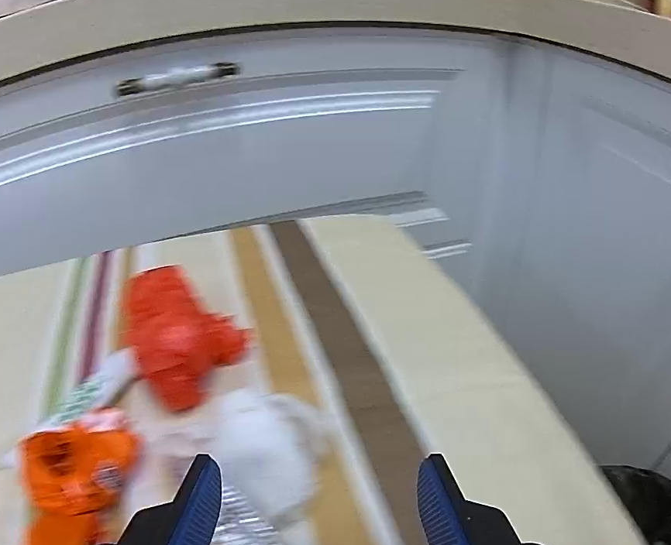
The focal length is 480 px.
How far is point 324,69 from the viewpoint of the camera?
0.479m

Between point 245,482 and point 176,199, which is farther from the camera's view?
point 176,199

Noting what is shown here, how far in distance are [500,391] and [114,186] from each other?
41.0 cm

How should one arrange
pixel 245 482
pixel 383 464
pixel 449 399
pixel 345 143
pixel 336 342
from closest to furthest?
pixel 245 482 → pixel 383 464 → pixel 449 399 → pixel 336 342 → pixel 345 143

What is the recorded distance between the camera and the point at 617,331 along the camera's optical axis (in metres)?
0.500

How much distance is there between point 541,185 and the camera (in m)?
0.583

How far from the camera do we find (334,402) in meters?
0.228

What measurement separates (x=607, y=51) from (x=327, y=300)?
39.8cm

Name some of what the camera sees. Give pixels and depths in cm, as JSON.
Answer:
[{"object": "curved speckled counter", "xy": [397, 4], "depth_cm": 45.0}]

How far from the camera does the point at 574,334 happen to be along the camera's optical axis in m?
0.573

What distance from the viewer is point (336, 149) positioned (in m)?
0.536

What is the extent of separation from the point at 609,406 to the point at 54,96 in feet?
2.339

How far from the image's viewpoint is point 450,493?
0.307 feet

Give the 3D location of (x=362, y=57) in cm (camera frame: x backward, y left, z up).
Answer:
(-48.8, -3.0, 23.7)

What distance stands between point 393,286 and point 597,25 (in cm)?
37.2

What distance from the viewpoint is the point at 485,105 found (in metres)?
0.583

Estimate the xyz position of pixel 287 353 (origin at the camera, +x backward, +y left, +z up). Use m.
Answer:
(-0.258, 0.026, -0.044)

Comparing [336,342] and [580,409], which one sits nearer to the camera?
[336,342]
